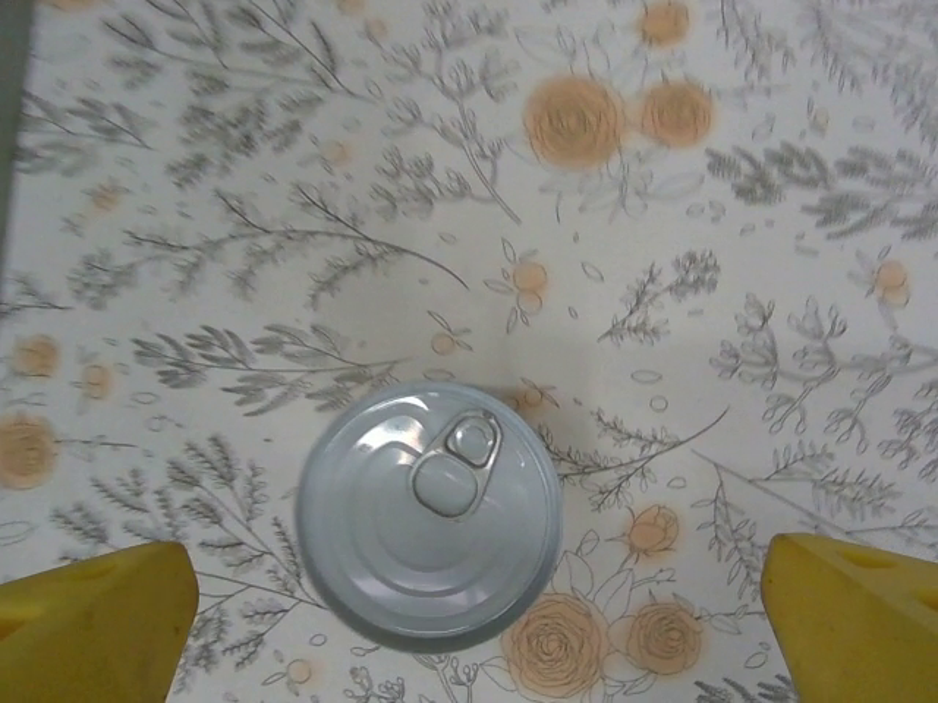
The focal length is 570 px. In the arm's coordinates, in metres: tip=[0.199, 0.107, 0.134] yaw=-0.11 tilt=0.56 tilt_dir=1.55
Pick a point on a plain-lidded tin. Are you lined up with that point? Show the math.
Plain-lidded tin: pixel (428, 498)
Spot straight below the gripper: (491, 507)
Offset right in the image ≈ -0.017 m
Offset up in the image ≈ 0.003 m
Image right, in the arm's axes = (cos(yaw), sin(yaw)) = (cos(-0.11), sin(-0.11)) = (0.994, -0.110)
Image up, in the arm's axes = (-sin(yaw), cos(yaw)) = (0.110, 0.994)
Move = offset right · image right + offset up · image up = -0.017 · (0.994, -0.110) + 0.003 · (0.110, 0.994) = (-0.017, 0.005) m
New position = tip + move = (0.199, 0.107) + (-0.017, 0.005) = (0.182, 0.112) m
Distance to move = √((-0.017)² + 0.005²) = 0.018 m
Lined up (within 0.02 m)? 0.018 < 0.02, so yes
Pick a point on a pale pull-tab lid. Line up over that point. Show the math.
Pale pull-tab lid: pixel (450, 475)
Spot straight below the gripper: (491, 507)
Offset right in the image ≈ -0.011 m
Offset up in the image ≈ 0.009 m
Image right, in the arm's axes = (cos(yaw), sin(yaw)) = (cos(-0.11), sin(-0.11)) = (0.994, -0.110)
Image up, in the arm's axes = (-sin(yaw), cos(yaw)) = (0.110, 0.994)
Move = offset right · image right + offset up · image up = -0.011 · (0.994, -0.110) + 0.009 · (0.110, 0.994) = (-0.010, 0.010) m
New position = tip + move = (0.199, 0.107) + (-0.010, 0.010) = (0.189, 0.117) m
Distance to move = √((-0.010)² + 0.010²) = 0.014 m
Already lined up (within 0.02 m)? 0.014 < 0.02, so yes
